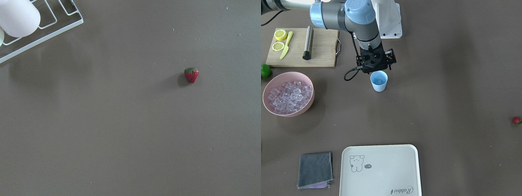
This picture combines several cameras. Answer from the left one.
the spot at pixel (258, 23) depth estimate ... 50.0cm
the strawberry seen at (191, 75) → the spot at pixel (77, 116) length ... 27.4cm
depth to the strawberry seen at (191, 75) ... 43.2cm
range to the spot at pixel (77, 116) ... 42.1cm
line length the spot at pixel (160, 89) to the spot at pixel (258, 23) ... 32.5cm
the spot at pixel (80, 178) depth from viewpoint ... 39.7cm
